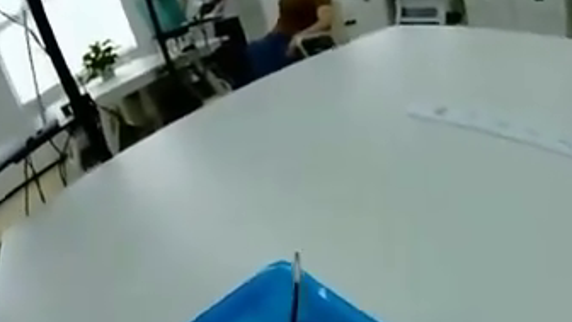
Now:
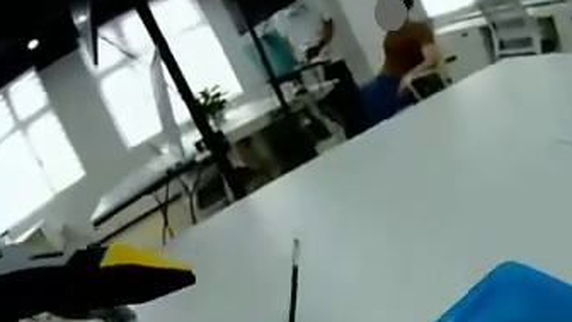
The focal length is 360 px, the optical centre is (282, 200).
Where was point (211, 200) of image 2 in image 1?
[95, 160]
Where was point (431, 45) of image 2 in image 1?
[327, 6]
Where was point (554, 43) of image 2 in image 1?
[460, 16]
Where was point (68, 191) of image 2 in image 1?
out of view
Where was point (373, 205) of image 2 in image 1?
[211, 178]
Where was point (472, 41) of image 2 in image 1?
[373, 6]
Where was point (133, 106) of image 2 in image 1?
[27, 61]
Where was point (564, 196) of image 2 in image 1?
[409, 182]
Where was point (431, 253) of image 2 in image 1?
[249, 236]
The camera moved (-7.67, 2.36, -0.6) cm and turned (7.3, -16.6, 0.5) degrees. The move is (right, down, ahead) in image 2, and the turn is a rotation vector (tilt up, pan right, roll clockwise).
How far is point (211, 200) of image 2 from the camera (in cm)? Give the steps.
Same point in image 1: (95, 160)
Lens distortion: too large to triangulate
Depth ≈ 230.3 cm
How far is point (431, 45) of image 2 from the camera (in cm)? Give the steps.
Same point in image 1: (327, 6)
Lens distortion: too large to triangulate
Depth ≈ 195.7 cm
